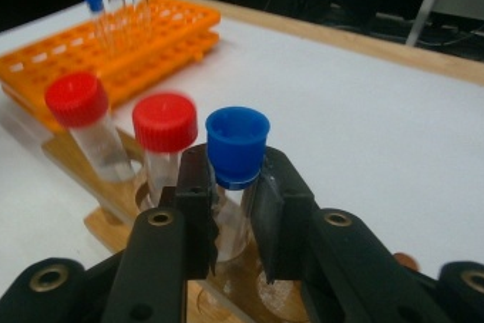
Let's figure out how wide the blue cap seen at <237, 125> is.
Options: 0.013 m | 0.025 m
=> 0.013 m
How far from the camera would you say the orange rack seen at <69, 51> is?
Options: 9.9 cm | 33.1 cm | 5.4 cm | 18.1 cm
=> 33.1 cm
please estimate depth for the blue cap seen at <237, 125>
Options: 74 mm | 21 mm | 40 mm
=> 74 mm
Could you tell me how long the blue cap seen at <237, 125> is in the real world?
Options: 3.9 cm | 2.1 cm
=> 2.1 cm
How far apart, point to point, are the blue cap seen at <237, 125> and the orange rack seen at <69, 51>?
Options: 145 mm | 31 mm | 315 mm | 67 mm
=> 315 mm
